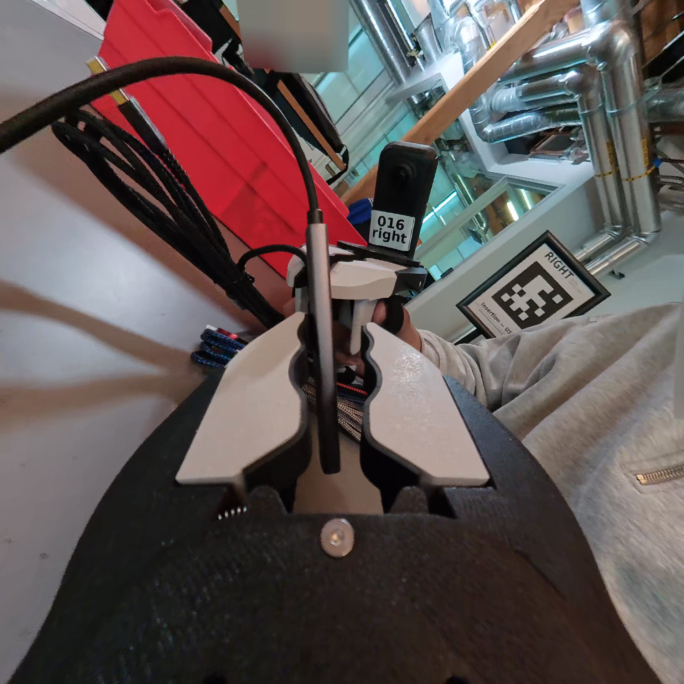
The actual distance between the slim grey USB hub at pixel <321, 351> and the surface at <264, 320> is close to 75 millimetres.
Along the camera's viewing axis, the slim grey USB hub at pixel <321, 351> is 122 millimetres out.
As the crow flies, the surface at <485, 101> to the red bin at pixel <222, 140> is 4248 millimetres.
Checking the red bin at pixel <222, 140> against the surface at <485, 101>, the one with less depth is the red bin at pixel <222, 140>.
